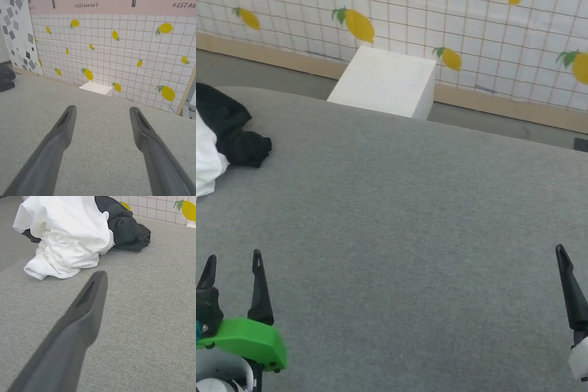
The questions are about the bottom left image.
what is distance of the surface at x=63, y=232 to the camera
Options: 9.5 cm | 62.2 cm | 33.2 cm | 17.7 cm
33.2 cm
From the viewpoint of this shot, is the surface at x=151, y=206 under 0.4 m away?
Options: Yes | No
No
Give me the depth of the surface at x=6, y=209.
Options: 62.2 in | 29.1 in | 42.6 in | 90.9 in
62.2 in
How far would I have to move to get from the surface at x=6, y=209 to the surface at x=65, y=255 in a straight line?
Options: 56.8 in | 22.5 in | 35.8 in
56.8 in
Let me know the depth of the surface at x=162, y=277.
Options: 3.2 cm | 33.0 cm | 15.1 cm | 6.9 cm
33.0 cm
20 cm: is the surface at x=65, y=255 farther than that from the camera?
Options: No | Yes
Yes
